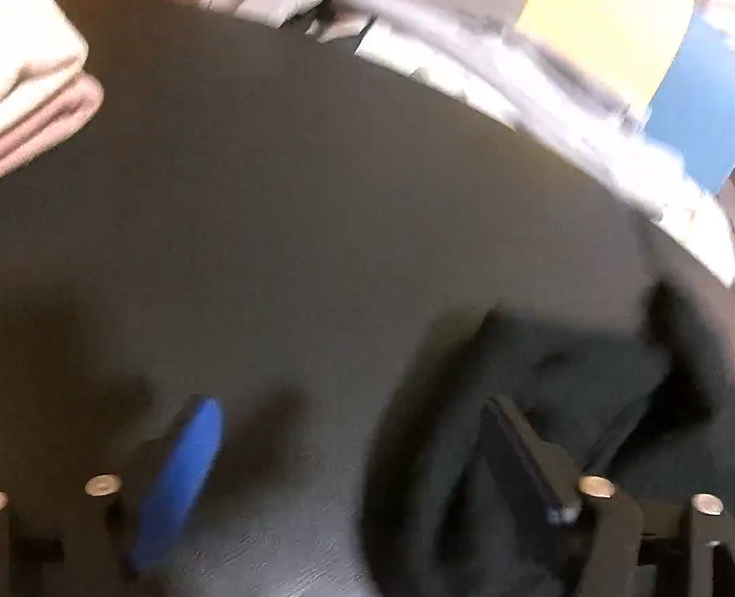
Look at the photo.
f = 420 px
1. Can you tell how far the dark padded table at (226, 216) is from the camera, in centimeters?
23.6 cm.
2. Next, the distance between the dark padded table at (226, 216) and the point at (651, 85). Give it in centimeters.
107.5 cm.
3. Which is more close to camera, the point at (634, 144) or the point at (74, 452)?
The point at (74, 452).
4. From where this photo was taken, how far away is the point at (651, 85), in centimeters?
77.6 cm.
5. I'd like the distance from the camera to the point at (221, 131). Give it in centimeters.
27.3 cm.
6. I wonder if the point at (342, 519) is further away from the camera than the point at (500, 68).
No.
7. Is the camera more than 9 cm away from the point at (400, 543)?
Yes.
